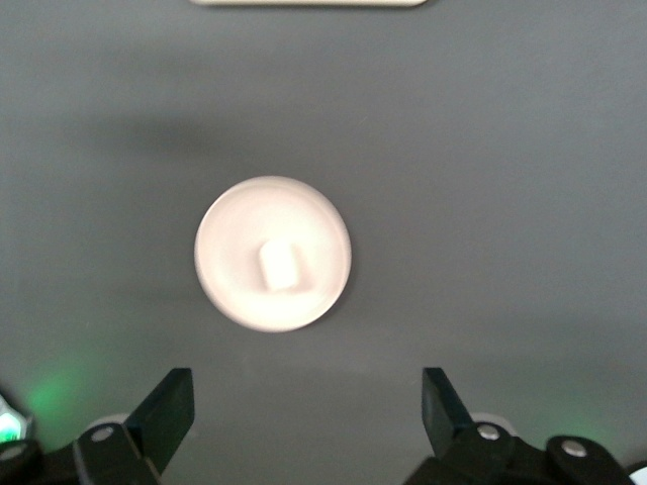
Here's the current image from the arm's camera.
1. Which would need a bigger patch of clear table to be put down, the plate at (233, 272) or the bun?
the plate
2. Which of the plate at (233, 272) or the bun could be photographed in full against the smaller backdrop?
the bun
